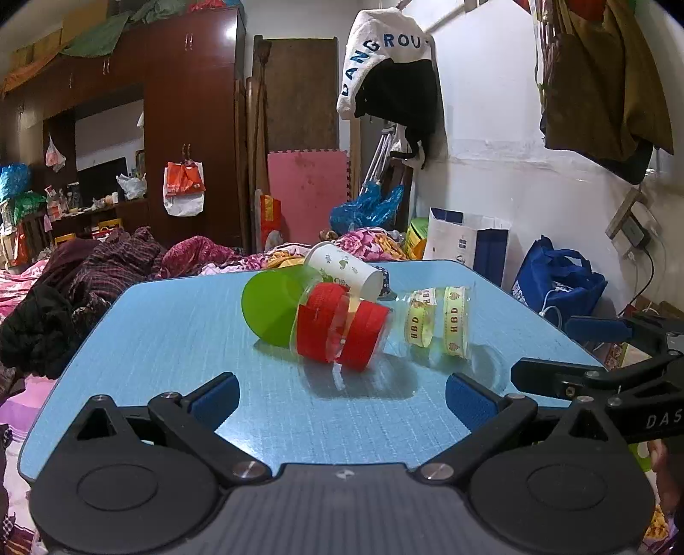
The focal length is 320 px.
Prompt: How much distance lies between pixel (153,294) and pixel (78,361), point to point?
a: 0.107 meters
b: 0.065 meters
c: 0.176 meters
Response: c

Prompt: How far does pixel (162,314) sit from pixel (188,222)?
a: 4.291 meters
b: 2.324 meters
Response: b

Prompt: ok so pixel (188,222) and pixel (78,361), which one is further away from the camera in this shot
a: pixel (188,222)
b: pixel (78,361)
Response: a

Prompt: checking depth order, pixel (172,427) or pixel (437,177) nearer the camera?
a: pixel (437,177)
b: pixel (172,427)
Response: b

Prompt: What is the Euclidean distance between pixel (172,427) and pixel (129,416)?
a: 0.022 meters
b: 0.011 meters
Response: a

